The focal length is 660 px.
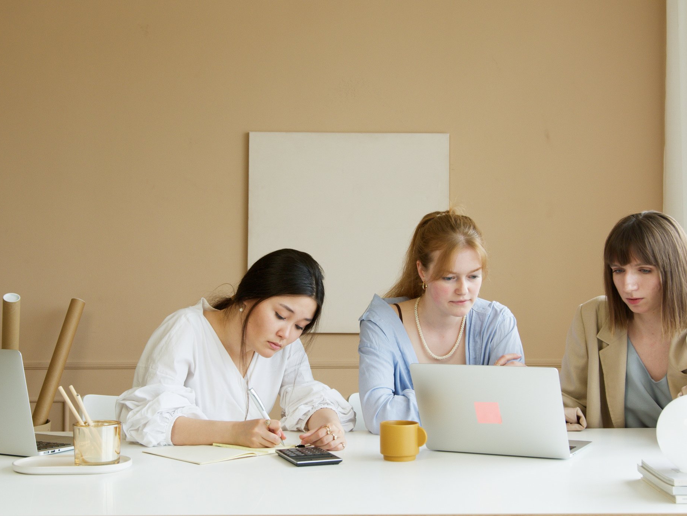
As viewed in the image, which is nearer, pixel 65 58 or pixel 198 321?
pixel 198 321

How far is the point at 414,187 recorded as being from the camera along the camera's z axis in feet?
10.6

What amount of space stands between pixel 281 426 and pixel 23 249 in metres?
2.05

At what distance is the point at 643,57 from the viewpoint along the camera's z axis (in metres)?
3.31

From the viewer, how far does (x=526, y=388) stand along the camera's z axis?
4.41 feet

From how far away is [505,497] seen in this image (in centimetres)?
112

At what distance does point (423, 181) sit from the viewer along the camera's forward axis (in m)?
3.23

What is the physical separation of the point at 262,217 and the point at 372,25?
3.58 feet

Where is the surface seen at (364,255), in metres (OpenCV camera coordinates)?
(0.10, -0.01, 3.20)

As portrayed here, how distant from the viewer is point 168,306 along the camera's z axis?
3.17 meters

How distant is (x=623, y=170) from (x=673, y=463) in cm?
242

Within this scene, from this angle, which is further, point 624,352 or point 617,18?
point 617,18

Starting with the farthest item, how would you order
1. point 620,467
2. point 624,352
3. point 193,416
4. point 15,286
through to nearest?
point 15,286 → point 624,352 → point 193,416 → point 620,467

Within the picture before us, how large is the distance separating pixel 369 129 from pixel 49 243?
165 cm

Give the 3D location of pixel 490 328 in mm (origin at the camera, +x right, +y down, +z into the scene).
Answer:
(453, 217, 2060)

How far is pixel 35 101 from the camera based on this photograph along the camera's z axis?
3.16 m

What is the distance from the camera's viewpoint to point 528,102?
329 centimetres

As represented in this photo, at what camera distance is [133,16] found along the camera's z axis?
3.20 m

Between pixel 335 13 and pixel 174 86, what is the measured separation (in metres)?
0.87

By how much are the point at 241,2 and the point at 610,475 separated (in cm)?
277

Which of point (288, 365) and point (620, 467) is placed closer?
point (620, 467)

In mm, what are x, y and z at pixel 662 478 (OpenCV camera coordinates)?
(543, 375, 1146)

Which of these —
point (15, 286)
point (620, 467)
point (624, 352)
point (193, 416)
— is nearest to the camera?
point (620, 467)
